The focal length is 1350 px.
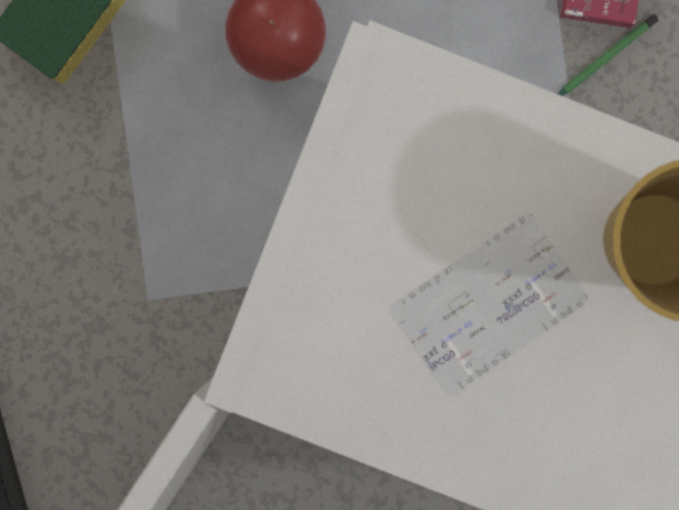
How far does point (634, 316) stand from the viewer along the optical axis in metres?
0.68

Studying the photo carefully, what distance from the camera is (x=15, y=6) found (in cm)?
104.0

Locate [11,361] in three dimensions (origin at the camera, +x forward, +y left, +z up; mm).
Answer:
(1086, 260, -85)

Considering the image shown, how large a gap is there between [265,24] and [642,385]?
0.46 meters

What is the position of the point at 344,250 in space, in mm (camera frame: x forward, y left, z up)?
(678, -3, 2)

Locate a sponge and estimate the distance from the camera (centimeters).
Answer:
(60, 11), 103.9 centimeters

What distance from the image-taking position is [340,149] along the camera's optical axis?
0.68m

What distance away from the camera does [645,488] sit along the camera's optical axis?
67.7 centimetres

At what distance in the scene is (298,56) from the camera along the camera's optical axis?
101.5 centimetres

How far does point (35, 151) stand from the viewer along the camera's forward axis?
108.3 cm

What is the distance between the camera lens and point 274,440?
1.08m

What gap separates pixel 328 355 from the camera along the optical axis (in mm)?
680

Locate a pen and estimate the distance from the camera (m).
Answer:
[609, 54], 1.062 m
